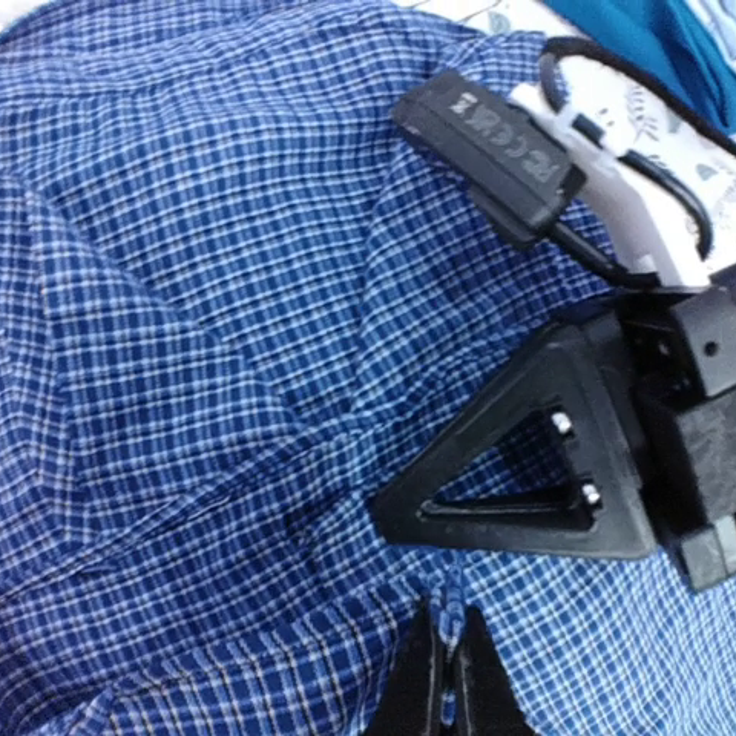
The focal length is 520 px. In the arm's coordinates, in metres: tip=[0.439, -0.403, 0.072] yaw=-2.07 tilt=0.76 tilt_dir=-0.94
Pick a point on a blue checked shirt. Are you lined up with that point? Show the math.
Blue checked shirt: at (232, 299)
Where the gripper would land if lowered straight down: (383, 582)
Gap right in the image ≈ -0.047 m
Gap up in the image ≈ 0.082 m
Image right, in the arm's axes = (cos(yaw), sin(yaw)) = (cos(-2.07), sin(-2.07)) = (-0.479, -0.878)
Image up, in the arm's axes = (-sin(yaw), cos(yaw)) = (0.878, -0.479)
Move = gap right × image right + gap up × image up = -0.047 × (-0.479, -0.878) + 0.082 × (0.878, -0.479) = (0.095, 0.002) m
Target = tip + move = (0.439, -0.403) + (0.095, 0.002) = (0.534, -0.401) m
Length of the move = √(0.095² + 0.002²) = 0.095 m
Lined up (within 0.02 m)? 0.095 ≥ 0.02, so no
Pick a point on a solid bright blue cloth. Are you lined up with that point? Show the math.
Solid bright blue cloth: at (658, 34)
Where the gripper would land if lowered straight down: (383, 582)
Gap right in the image ≈ 0.148 m
Gap up in the image ≈ 0.267 m
Image right, in the arm's axes = (cos(yaw), sin(yaw)) = (cos(-2.07), sin(-2.07)) = (-0.479, -0.878)
Image up, in the arm's axes = (-sin(yaw), cos(yaw)) = (0.878, -0.479)
Move = gap right × image right + gap up × image up = 0.148 × (-0.479, -0.878) + 0.267 × (0.878, -0.479) = (0.164, -0.258) m
Target = tip + move = (0.439, -0.403) + (0.164, -0.258) = (0.603, -0.661) m
Length of the move = √(0.164² + (-0.258)²) = 0.306 m
Lined up (within 0.02 m)? 0.306 ≥ 0.02, so no
